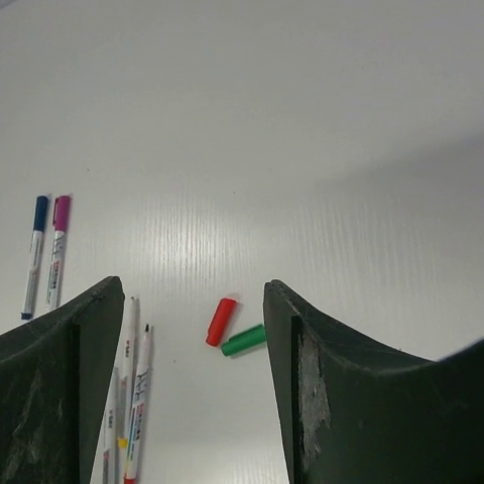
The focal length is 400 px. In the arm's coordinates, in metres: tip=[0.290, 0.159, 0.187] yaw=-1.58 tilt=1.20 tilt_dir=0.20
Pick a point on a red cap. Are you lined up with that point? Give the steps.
Red cap: at (226, 305)
Spot straight below the gripper: (314, 316)
Gap right in the picture ≈ -0.069 m
Gap up in the picture ≈ 0.010 m
Picture right, in the arm's axes = (cos(yaw), sin(yaw)) = (cos(-1.58), sin(-1.58)) = (-0.009, -1.000)
Picture up, in the arm's axes = (-sin(yaw), cos(yaw)) = (1.000, -0.009)
Move = gap right * picture right + gap up * picture up = -0.069 * (-0.009, -1.000) + 0.010 * (1.000, -0.009) = (0.011, 0.069) m
Target = tip + move = (0.290, 0.159) + (0.011, 0.069) = (0.301, 0.228) m
Length of the move = sqrt(0.011^2 + 0.069^2) = 0.070 m
Lined up (within 0.02 m)? 0.070 >= 0.02, so no
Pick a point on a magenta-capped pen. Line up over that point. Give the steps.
Magenta-capped pen: at (63, 202)
Spot straight below the gripper: (314, 316)
Gap right in the picture ≈ -0.266 m
Gap up in the picture ≈ 0.133 m
Picture right, in the arm's axes = (cos(yaw), sin(yaw)) = (cos(-1.58), sin(-1.58)) = (-0.009, -1.000)
Picture up, in the arm's axes = (-sin(yaw), cos(yaw)) = (1.000, -0.009)
Move = gap right * picture right + gap up * picture up = -0.266 * (-0.009, -1.000) + 0.133 * (1.000, -0.009) = (0.135, 0.265) m
Target = tip + move = (0.290, 0.159) + (0.135, 0.265) = (0.425, 0.424) m
Length of the move = sqrt(0.135^2 + 0.265^2) = 0.297 m
Lined up to begin with (within 0.02 m)? 0.297 >= 0.02, so no
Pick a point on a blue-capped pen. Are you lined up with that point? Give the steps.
Blue-capped pen: at (42, 201)
Spot straight below the gripper: (314, 316)
Gap right in the picture ≈ -0.298 m
Gap up in the picture ≈ 0.139 m
Picture right, in the arm's axes = (cos(yaw), sin(yaw)) = (cos(-1.58), sin(-1.58)) = (-0.009, -1.000)
Picture up, in the arm's axes = (-sin(yaw), cos(yaw)) = (1.000, -0.009)
Move = gap right * picture right + gap up * picture up = -0.298 * (-0.009, -1.000) + 0.139 * (1.000, -0.009) = (0.142, 0.297) m
Target = tip + move = (0.290, 0.159) + (0.142, 0.297) = (0.432, 0.456) m
Length of the move = sqrt(0.142^2 + 0.297^2) = 0.329 m
Lined up (within 0.02 m)? 0.329 >= 0.02, so no
